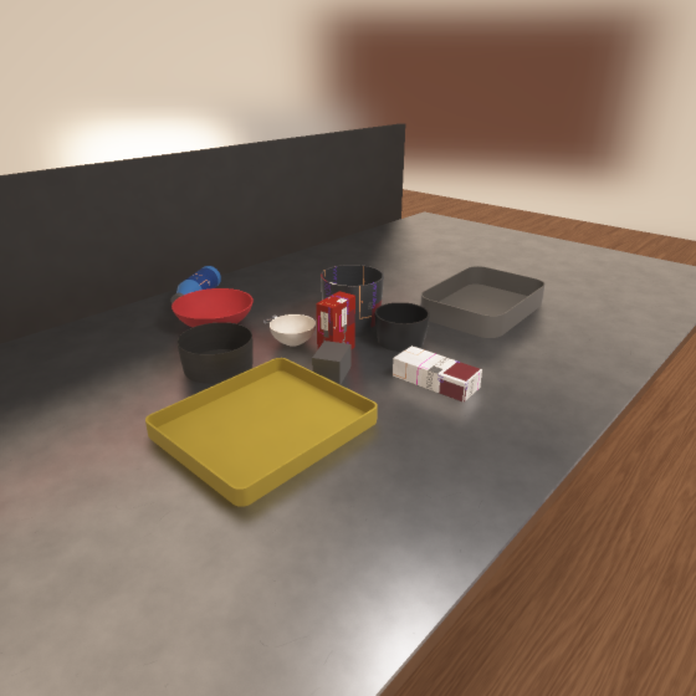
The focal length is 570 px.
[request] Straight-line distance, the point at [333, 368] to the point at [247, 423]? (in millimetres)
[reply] 172 mm
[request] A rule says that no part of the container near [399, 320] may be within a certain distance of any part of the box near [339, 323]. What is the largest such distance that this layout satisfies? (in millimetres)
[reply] 41 mm
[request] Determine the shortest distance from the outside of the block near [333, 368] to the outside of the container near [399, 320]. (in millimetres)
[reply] 90 mm
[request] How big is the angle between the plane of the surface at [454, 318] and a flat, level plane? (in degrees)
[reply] 90°
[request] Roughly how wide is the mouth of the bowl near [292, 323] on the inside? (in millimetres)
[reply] 83 mm
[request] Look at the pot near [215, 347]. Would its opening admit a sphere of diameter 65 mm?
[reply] yes
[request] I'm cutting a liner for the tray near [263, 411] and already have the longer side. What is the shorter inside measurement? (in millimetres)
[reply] 220 mm
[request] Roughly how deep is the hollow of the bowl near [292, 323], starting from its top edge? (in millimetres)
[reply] 32 mm
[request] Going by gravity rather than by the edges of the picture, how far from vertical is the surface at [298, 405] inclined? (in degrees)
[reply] 90°
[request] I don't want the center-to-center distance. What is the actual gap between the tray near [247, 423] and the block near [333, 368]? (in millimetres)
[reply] 9 mm
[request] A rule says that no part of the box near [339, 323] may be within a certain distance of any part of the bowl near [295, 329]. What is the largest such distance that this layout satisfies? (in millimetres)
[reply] 30 mm
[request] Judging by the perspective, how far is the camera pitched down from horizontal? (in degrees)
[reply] 27°
